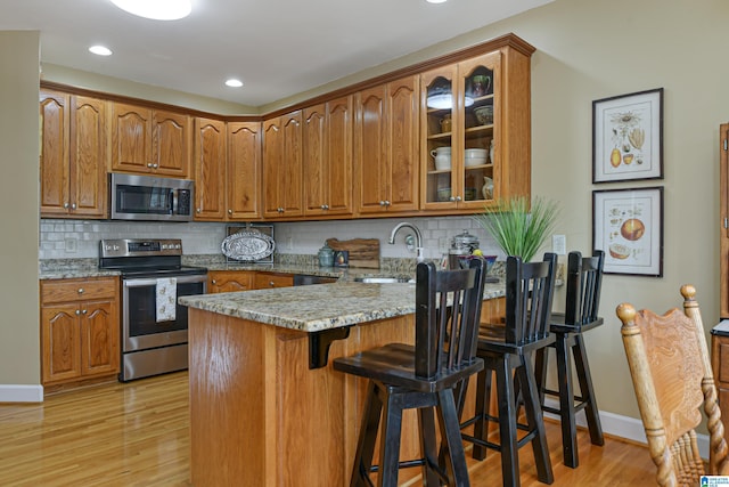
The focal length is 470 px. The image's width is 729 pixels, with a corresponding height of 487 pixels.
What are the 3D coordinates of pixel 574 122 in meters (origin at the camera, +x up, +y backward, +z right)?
(0.73, -2.84, 1.27)

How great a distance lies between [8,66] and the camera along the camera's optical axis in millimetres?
3295

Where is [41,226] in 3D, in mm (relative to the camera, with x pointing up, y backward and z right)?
(143, -3920, -2693)

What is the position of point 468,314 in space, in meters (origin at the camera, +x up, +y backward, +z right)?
(-0.23, -1.53, 0.34)

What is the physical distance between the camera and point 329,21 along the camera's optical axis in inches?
125

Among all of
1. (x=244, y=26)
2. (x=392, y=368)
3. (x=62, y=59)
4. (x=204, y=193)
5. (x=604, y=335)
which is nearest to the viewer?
(x=392, y=368)

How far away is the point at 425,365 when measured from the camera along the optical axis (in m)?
1.42

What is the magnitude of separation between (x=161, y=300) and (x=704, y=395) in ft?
12.1

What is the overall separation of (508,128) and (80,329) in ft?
11.1

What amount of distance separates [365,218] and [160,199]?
6.31ft

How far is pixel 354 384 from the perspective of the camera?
6.26ft

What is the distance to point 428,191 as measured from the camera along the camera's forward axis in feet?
10.8

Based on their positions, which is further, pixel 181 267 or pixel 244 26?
pixel 181 267

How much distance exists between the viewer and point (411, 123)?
3.36 meters

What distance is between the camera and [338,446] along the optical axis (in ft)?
6.04

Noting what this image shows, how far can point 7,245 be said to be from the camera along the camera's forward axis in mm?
3289

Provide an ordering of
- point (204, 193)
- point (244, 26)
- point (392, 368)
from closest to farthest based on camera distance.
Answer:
point (392, 368), point (244, 26), point (204, 193)

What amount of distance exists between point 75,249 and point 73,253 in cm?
4

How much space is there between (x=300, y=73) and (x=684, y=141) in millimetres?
3027

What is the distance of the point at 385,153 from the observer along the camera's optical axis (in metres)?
3.54

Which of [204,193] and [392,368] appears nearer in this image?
[392,368]

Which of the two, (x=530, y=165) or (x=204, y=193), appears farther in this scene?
(x=204, y=193)

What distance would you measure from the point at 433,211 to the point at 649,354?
2214 mm
